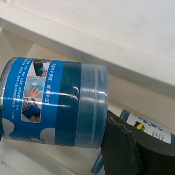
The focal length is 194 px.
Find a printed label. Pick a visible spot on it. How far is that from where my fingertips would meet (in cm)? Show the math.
Where the fingertips would meet: at (50, 111), depth ≈ 14.9 cm
Printed label: at (52, 104), depth ≈ 11.3 cm
Ahead = object depth − fingertip depth = 11.3 − 14.9 = -3.6 cm
Right of the fingertips ≈ 0.2 cm
Down from the fingertips ≈ -0.8 cm
Total distance = √(ahead² + right² + down²) = √((-3.6)² + 0.2² + (-0.8)²) = 3.7 cm
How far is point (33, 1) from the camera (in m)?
0.187
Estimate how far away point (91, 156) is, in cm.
21.4
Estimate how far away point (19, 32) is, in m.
0.184
